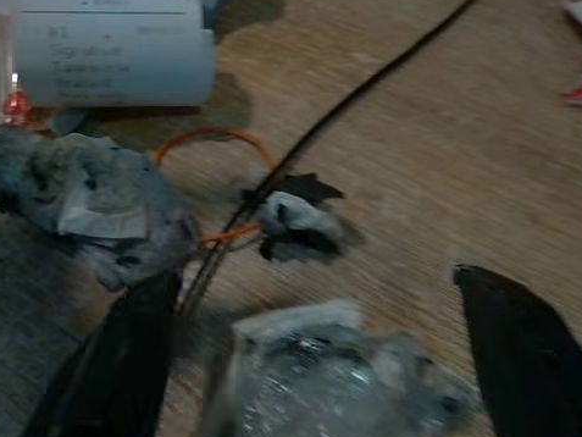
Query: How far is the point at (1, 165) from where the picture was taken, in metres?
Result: 0.149m.
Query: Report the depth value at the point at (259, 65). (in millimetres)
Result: About 193mm from the camera.
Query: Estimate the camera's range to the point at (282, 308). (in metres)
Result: 0.135m.
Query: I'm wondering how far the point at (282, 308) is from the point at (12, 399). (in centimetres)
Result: About 7.6cm, straight-line.
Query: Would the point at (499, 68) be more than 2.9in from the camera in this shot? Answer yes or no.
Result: yes
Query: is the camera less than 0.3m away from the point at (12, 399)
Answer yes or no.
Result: yes
